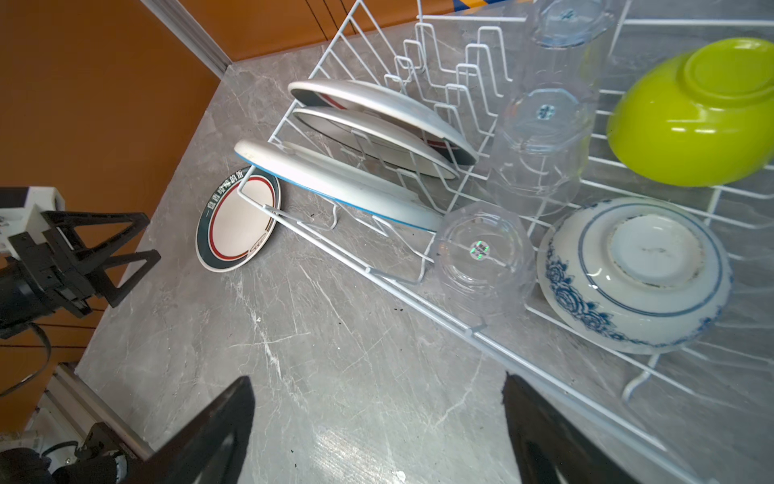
<question>Suppose you trimmed away the right half of the picture. Would most of the blue-patterned bowl located at <635, 273> remain?</question>
<answer>no</answer>
<question>Which side of the lime-green bowl located at <691, 112> would you tap to send it away from the middle of the picture, left or right?</question>
<answer>left</answer>
